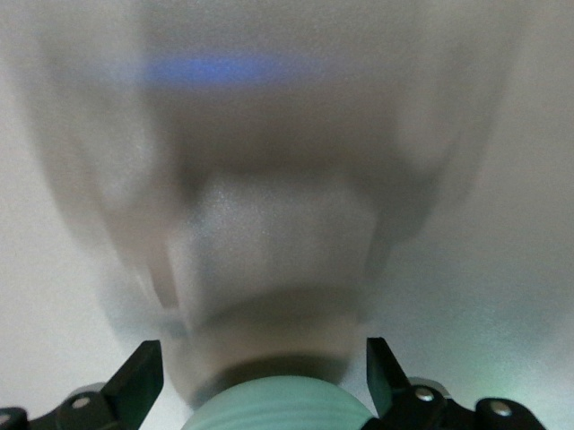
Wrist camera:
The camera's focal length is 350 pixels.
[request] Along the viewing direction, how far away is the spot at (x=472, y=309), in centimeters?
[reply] 18.0 centimeters
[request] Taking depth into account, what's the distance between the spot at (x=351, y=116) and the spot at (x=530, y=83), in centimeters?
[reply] 6.1 centimeters
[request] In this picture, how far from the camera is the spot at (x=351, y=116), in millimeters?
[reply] 116 millimeters
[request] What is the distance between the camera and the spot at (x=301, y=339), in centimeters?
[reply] 18.0 centimeters
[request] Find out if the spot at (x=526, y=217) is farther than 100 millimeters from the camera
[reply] Yes
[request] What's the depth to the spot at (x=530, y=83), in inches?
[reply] 4.5 inches
